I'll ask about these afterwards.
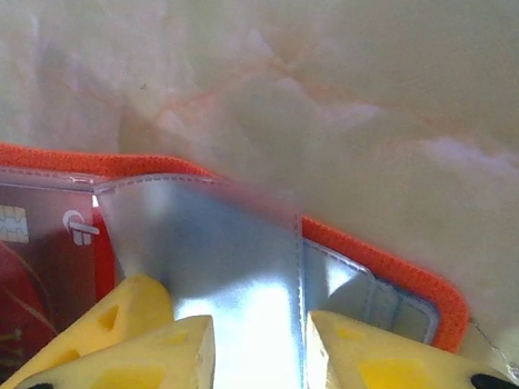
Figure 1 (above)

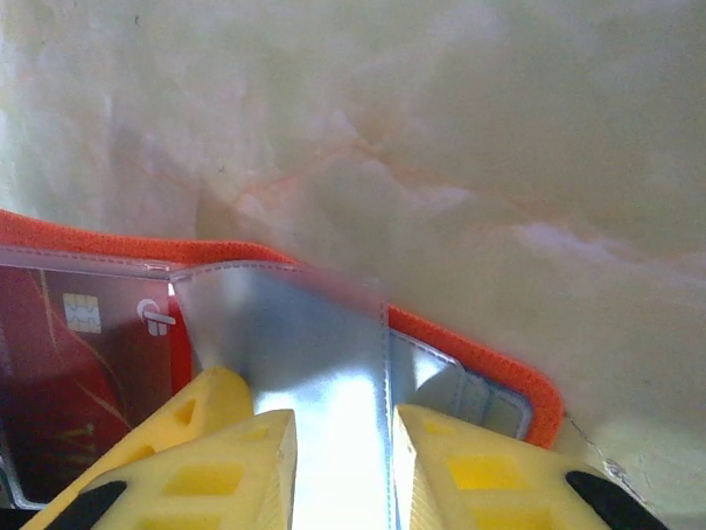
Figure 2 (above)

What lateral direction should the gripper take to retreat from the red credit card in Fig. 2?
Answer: Right
